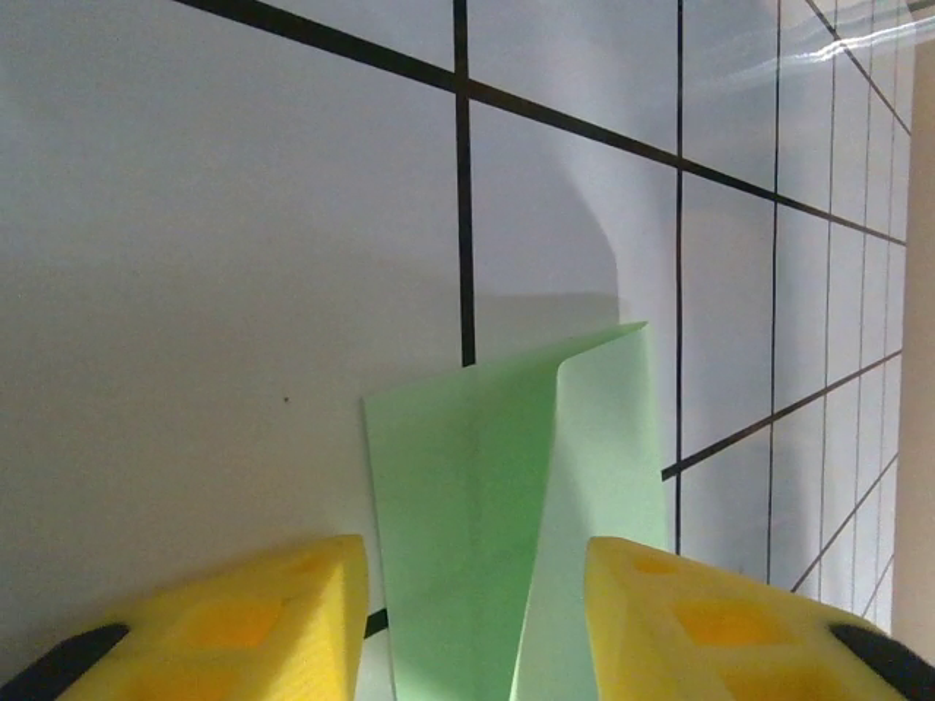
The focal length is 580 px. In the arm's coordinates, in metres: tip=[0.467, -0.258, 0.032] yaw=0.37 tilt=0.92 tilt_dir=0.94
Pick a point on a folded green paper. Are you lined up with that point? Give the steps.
Folded green paper: pixel (482, 511)
Where the gripper would land if it went straight down: (396, 538)
Offset right in the picture ~ 0.024 m
Offset up in the picture ~ 0.000 m
Picture right, in the arm's axes = (cos(yaw), sin(yaw)) = (cos(0.37), sin(0.37)) = (0.932, 0.362)
Picture up, in the arm's axes = (-sin(yaw), cos(yaw)) = (-0.362, 0.932)
Move = offset right * picture right + offset up * picture up = 0.024 * (0.932, 0.362) + 0.000 * (-0.362, 0.932) = (0.022, 0.009) m
New position = tip + move = (0.467, -0.258) + (0.022, 0.009) = (0.489, -0.249) m
Length of the move = sqrt(0.022**2 + 0.009**2) = 0.024 m
Lined up (within 0.02 m)? 0.024 >= 0.02, so no
